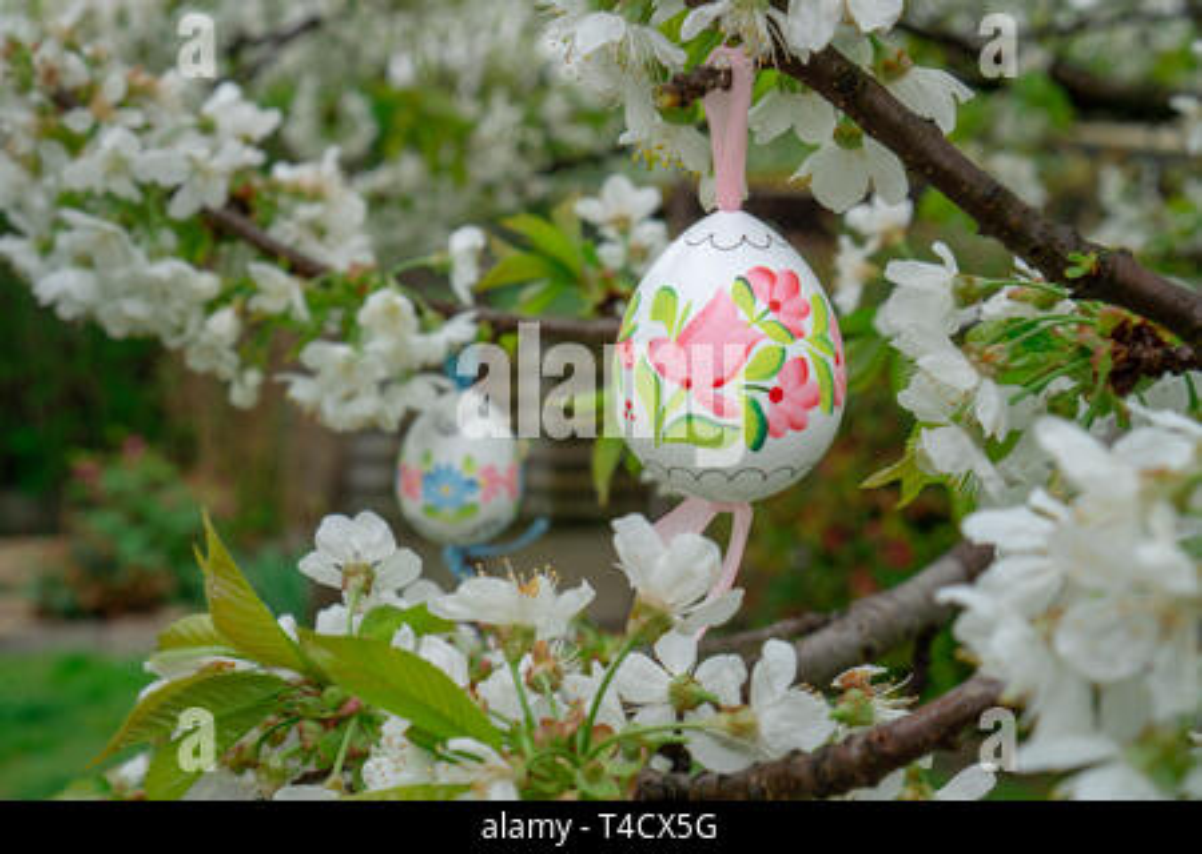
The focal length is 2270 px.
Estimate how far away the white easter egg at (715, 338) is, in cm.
54.5
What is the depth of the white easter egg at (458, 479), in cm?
77.4
